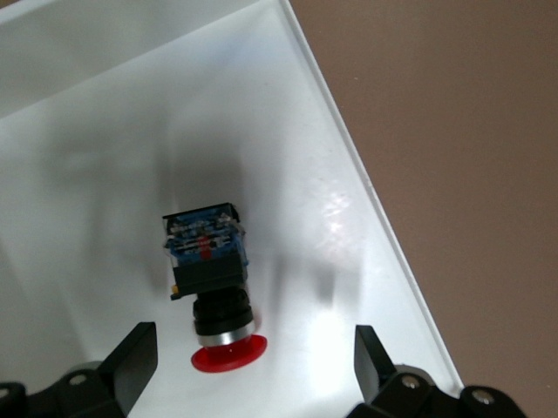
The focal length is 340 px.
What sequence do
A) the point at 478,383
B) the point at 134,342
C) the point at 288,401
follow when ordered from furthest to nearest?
the point at 478,383 > the point at 288,401 > the point at 134,342

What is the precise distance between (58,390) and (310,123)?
0.167 meters

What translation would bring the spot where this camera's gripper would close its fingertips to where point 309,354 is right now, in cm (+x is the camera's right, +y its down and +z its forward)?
(2.7, 2.3, 2.9)

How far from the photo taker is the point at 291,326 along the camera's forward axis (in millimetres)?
192

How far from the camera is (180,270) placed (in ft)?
0.535

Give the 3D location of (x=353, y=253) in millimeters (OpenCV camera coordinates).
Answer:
(41, 25, 194)

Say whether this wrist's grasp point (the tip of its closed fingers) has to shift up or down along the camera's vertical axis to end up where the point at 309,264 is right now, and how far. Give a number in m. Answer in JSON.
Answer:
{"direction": "up", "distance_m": 0.029}

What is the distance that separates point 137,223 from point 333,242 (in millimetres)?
116

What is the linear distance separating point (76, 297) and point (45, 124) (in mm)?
104

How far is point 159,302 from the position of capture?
0.195m

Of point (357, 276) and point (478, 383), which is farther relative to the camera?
point (478, 383)

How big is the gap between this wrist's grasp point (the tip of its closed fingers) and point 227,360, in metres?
0.020

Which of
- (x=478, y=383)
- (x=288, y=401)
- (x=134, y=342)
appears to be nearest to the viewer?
(x=134, y=342)

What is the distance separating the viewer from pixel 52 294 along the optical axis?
19.7cm

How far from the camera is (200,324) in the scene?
163 millimetres

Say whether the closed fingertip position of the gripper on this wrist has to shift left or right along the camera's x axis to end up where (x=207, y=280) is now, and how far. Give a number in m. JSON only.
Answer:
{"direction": "left", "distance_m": 0.025}

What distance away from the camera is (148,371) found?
142 millimetres

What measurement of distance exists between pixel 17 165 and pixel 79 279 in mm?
77

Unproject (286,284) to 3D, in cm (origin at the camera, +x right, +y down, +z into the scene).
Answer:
(0.3, 4.2, 19.2)

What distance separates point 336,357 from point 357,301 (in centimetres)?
3.4

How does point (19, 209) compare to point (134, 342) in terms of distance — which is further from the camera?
point (19, 209)

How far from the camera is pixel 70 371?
19.0 centimetres

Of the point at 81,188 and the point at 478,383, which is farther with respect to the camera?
the point at 478,383

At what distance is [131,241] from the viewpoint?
7.81 inches

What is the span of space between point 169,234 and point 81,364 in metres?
0.101

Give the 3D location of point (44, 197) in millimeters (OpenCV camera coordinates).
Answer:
(-141, -8, 199)

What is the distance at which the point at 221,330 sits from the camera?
160mm
